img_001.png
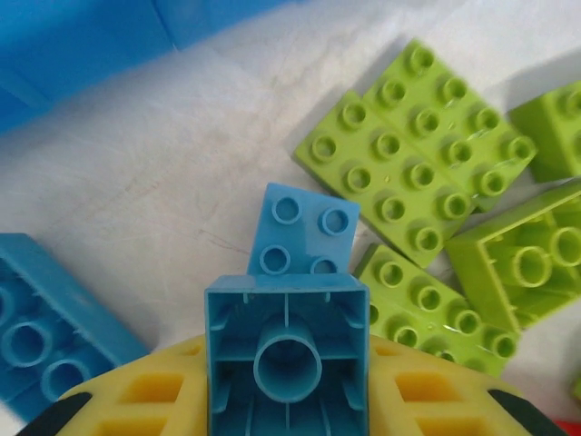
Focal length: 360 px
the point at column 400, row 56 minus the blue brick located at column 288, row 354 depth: 50 millimeters.
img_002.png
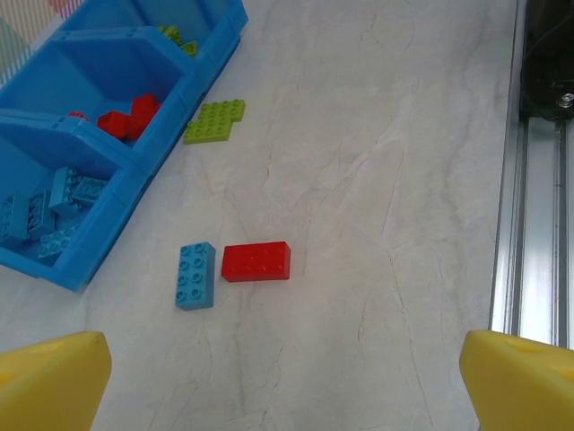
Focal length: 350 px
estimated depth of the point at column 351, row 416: 265 millimeters.
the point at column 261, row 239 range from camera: 366 millimeters.
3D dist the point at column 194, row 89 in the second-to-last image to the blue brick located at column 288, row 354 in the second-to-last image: 101 millimeters.
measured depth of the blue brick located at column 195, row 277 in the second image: 344 millimeters.
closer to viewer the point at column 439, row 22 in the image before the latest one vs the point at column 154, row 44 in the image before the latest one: The point at column 154, row 44 in the image before the latest one.
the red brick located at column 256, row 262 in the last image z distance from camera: 334 millimeters.
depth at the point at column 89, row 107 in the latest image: 568 millimeters.
